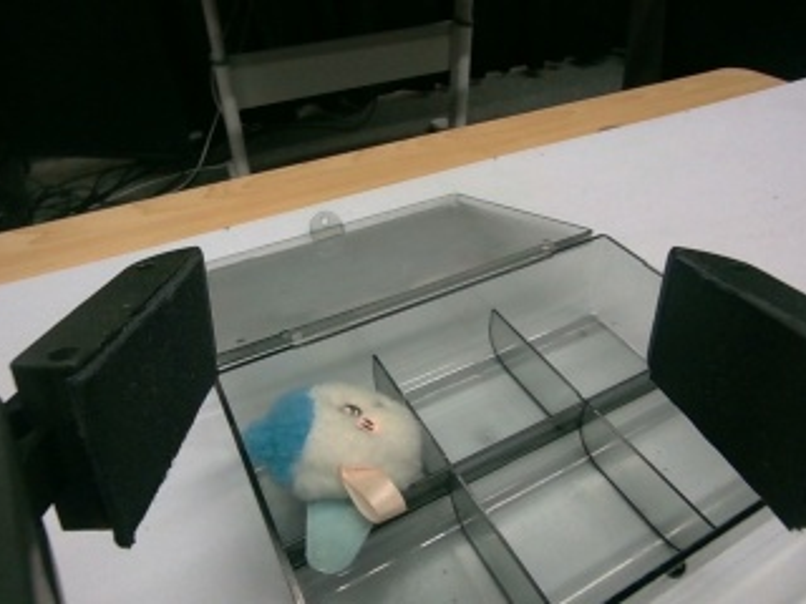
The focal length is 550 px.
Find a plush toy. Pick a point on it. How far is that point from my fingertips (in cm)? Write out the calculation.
Where the fingertips would meet: at (417, 278), depth ≈ 10.8 cm
Plush toy: at (336, 441), depth ≈ 16.5 cm
Ahead = object depth - fingertip depth = 16.5 - 10.8 = 5.7 cm
Right of the fingertips ≈ -2.2 cm
Down from the fingertips ≈ 4.7 cm
Straight-line distance = √(ahead² + right² + down²) = √(5.7² + (-2.2)² + 4.7²) = 7.7 cm
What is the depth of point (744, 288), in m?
0.084
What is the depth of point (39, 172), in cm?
193.2
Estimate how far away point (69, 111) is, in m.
1.680
